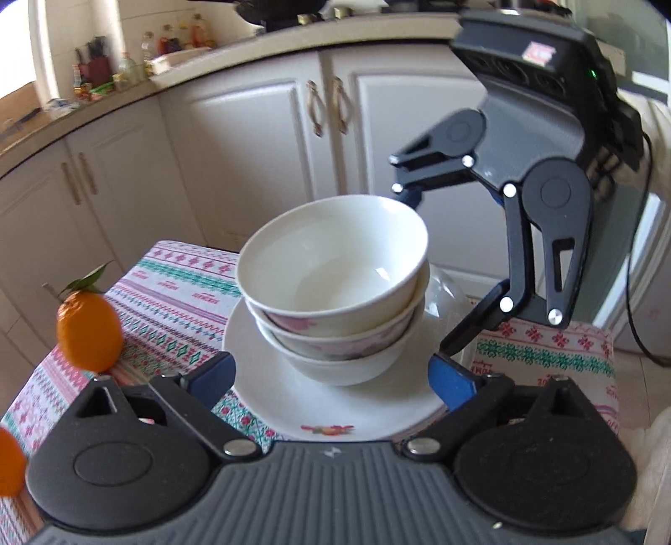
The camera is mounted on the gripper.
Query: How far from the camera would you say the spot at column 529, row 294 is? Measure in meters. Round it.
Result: ~0.13 m
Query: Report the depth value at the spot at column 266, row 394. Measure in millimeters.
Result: ~196 mm
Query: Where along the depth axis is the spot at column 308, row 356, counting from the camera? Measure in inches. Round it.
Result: ~6 in
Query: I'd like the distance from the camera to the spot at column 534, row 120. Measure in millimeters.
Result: ~135 mm
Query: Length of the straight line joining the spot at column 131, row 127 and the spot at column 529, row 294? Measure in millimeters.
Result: ~1108 mm
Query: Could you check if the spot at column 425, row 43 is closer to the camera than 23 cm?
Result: No
